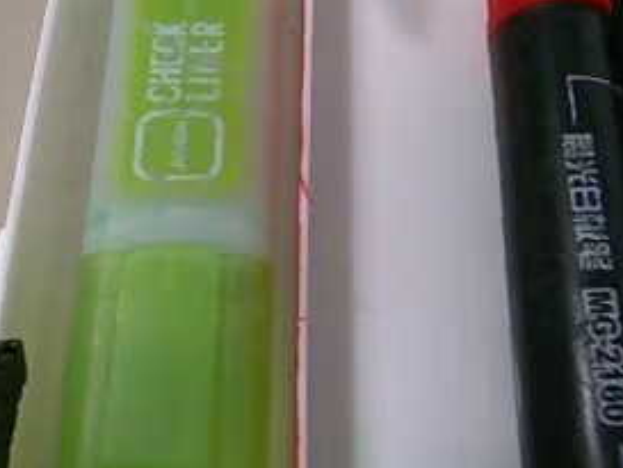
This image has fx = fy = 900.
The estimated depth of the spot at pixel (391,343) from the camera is 130 mm.
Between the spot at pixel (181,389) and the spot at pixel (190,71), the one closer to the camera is the spot at pixel (181,389).
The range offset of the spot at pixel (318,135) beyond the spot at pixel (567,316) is 31 mm.
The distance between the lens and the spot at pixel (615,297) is 117 mm.
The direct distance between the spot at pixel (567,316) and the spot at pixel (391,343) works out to 26 mm.
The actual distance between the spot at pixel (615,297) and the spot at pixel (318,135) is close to 55 mm.
